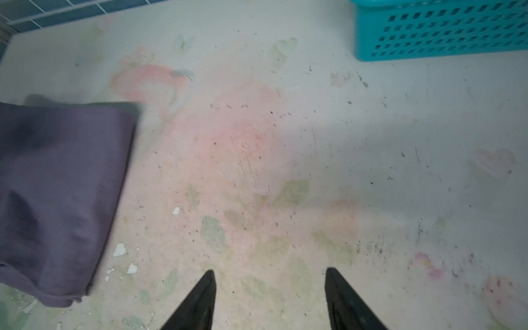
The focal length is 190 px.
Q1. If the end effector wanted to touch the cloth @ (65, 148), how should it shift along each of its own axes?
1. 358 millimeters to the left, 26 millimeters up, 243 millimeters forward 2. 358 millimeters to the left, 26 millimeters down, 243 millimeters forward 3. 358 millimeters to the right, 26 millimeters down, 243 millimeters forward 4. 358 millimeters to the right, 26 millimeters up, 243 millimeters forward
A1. 2.

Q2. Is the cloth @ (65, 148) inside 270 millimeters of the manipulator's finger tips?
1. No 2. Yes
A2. 1.

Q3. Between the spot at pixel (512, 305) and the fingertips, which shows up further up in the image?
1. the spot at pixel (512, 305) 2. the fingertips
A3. 2.

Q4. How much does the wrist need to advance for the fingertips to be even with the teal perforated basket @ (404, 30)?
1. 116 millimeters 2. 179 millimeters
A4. 2.

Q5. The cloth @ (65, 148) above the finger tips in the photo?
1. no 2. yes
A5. 2.

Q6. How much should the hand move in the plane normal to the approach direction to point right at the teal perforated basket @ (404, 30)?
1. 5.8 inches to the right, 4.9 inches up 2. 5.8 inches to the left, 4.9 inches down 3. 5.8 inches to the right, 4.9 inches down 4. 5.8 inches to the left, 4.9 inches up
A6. 1.

